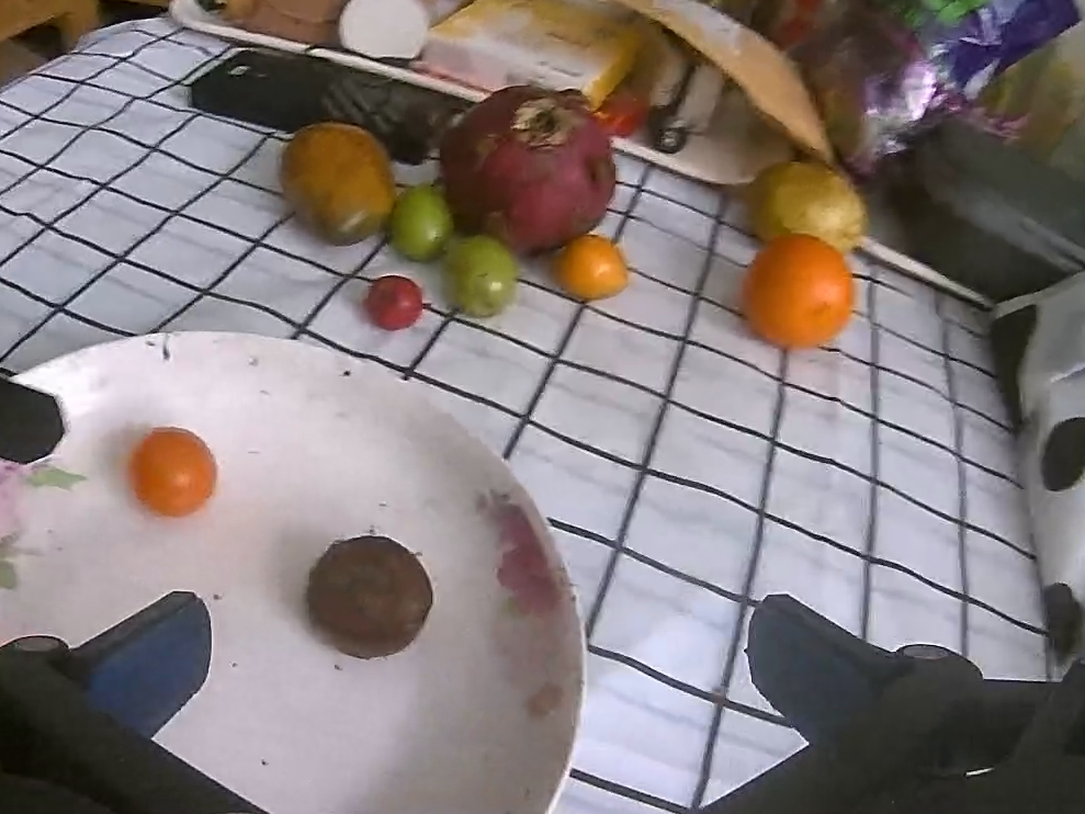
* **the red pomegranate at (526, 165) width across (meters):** 0.075
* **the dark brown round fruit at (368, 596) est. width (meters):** 0.033
